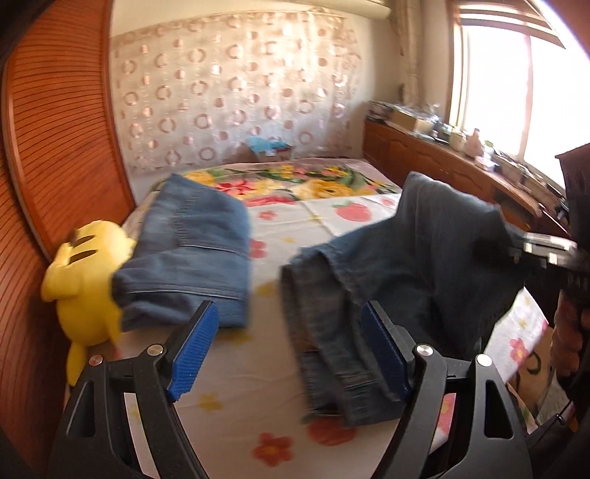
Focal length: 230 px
Does the photo show a flowered bed? True or false?
=> True
